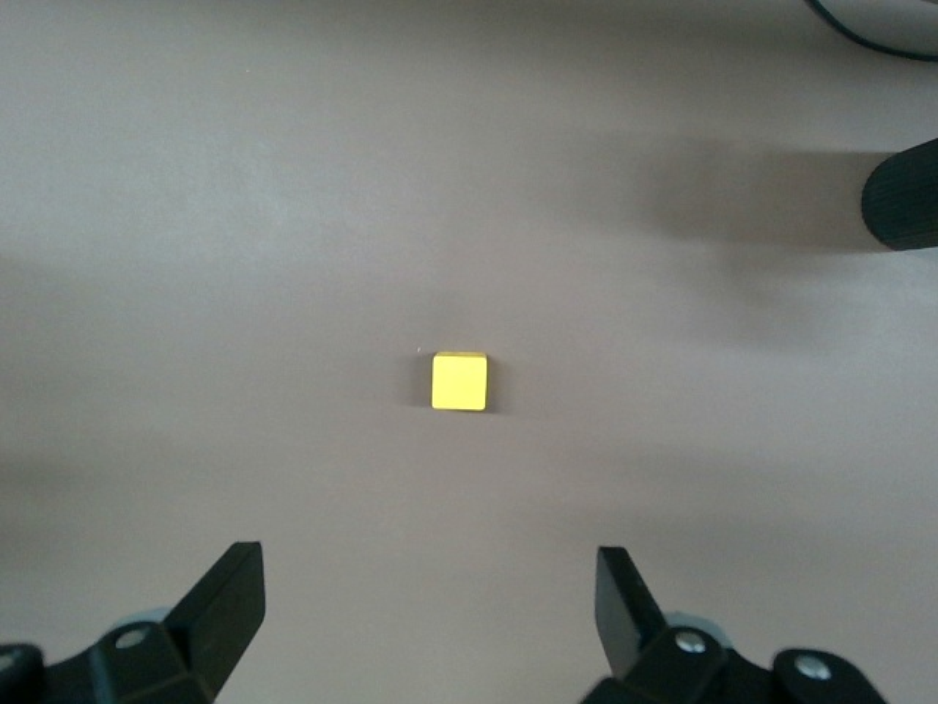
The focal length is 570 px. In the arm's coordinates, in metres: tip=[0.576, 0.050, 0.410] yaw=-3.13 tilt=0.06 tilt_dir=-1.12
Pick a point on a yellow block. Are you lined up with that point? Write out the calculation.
Yellow block: at (460, 373)
Spot straight below the gripper: (468, 395)
Offset right in the image ≈ -0.007 m
Offset up in the image ≈ 0.020 m
Image right, in the arm's axes = (cos(yaw), sin(yaw)) = (cos(-3.13), sin(-3.13)) = (-1.000, -0.012)
Image up, in the arm's axes = (-sin(yaw), cos(yaw)) = (0.012, -1.000)
Move = offset right · image right + offset up · image up = -0.007 · (-1.000, -0.012) + 0.020 · (0.012, -1.000) = (0.007, -0.020) m
New position = tip + move = (0.576, 0.050) + (0.007, -0.020) = (0.583, 0.030) m
Length of the move = √(0.007² + (-0.020)²) = 0.021 m
Lined up (within 0.02 m)? 0.021 ≥ 0.02, so no
